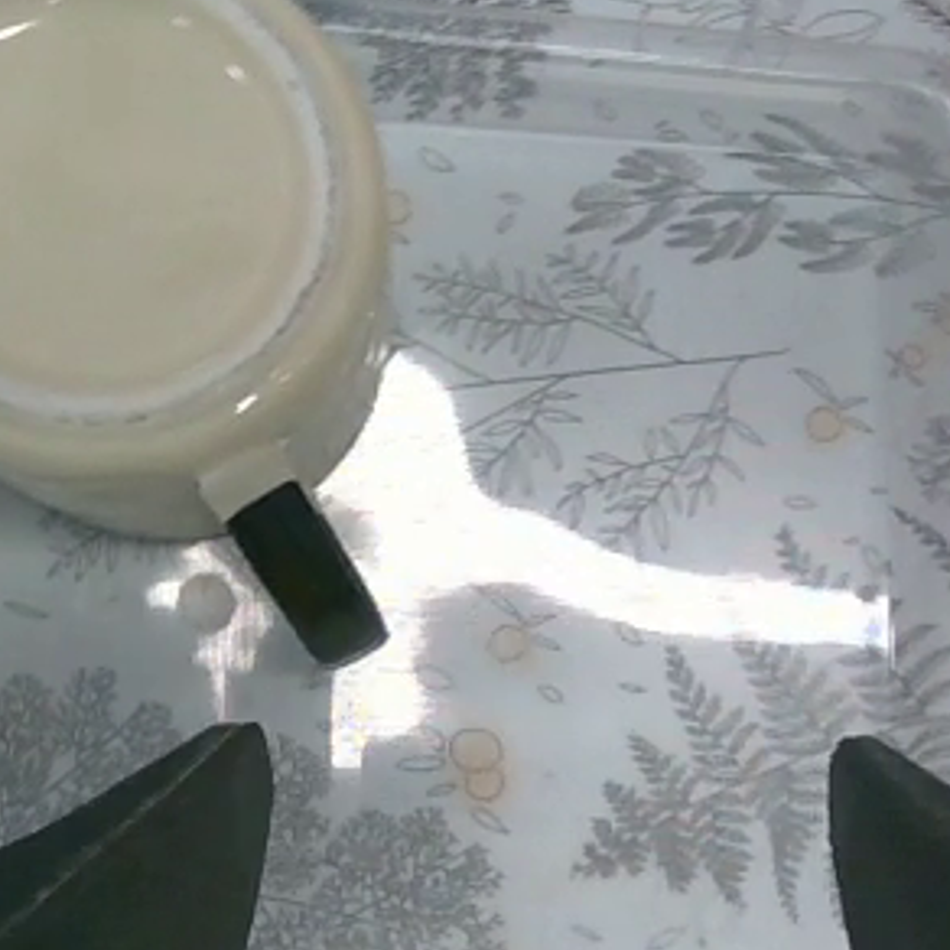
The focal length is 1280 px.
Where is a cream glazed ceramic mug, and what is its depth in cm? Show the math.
Pixel: (95, 183)
Edges: (24, 488), (297, 7)
Size in pixels = √((297 − 24)² + (488 − 7)²) = 553 px
Physical size ≈ 8.1 cm
Distance = focal length × physical size ÷ size in pixels = 1280 × 8.1 ÷ 553 = 18.7 cm
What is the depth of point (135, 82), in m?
0.180
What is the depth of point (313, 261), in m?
0.183
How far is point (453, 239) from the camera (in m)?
0.276
